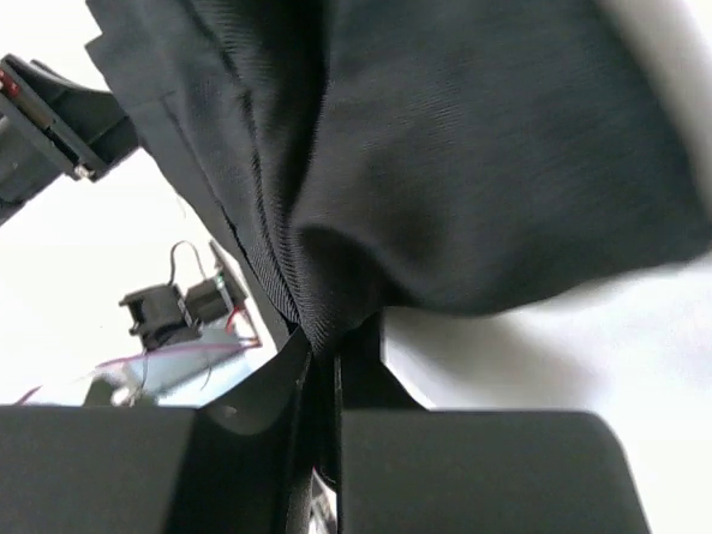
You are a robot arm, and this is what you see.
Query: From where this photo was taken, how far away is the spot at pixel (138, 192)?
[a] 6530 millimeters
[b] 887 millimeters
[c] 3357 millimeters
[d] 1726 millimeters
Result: b
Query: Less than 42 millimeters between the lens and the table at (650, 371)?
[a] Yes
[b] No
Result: b
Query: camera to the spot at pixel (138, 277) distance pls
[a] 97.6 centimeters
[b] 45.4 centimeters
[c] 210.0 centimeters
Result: a
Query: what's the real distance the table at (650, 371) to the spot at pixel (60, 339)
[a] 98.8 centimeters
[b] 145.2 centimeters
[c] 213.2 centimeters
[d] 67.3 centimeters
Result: d
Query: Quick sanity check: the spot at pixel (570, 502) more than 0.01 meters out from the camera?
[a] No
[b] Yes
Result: b
